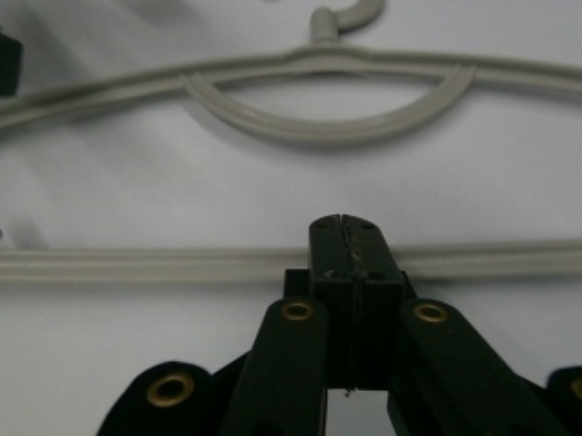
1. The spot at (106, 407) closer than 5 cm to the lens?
no
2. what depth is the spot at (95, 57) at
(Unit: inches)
About 7.5 in from the camera.
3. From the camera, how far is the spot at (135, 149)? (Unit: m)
I'd say 0.161 m.
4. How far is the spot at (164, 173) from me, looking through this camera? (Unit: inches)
The depth is 6.1 in.
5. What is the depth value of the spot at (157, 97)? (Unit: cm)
Around 17.2 cm.
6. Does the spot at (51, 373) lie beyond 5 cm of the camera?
yes
